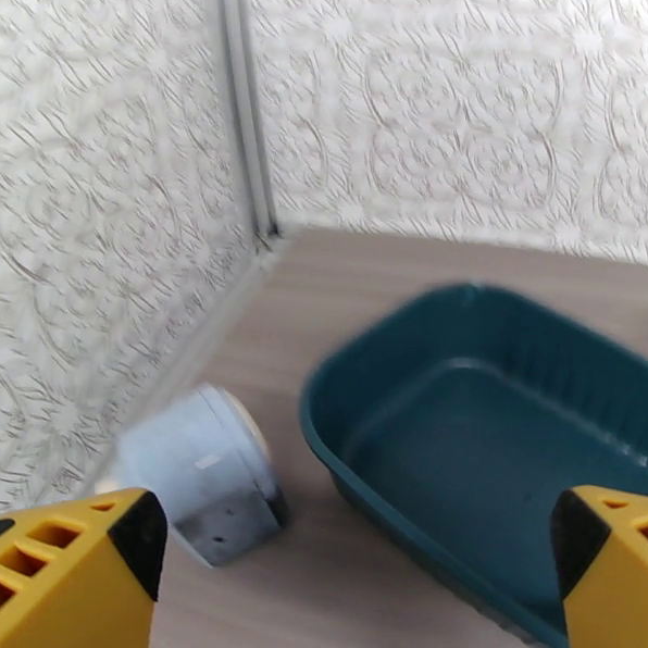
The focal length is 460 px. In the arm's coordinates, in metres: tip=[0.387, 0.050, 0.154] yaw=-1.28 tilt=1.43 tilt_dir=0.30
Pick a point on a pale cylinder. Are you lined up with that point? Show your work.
Pale cylinder: pixel (203, 475)
Going straight down, the gripper lands: below the image
Offset right in the image ≈ -0.064 m
Offset up in the image ≈ 0.058 m
Image right, in the arm's axes = (cos(yaw), sin(yaw)) = (cos(-1.28), sin(-1.28)) = (0.287, -0.958)
Image up, in the arm's axes = (-sin(yaw), cos(yaw)) = (0.958, 0.287)
Move = offset right × image right + offset up × image up = -0.064 × (0.287, -0.958) + 0.058 × (0.958, 0.287) = (0.037, 0.078) m
Goal = tip + move = (0.387, 0.050) + (0.037, 0.078) = (0.424, 0.128) m
Distance to move = √(0.037² + 0.078²) = 0.086 m
Lined up (within 0.02 m)? 0.086 ≥ 0.02, so no
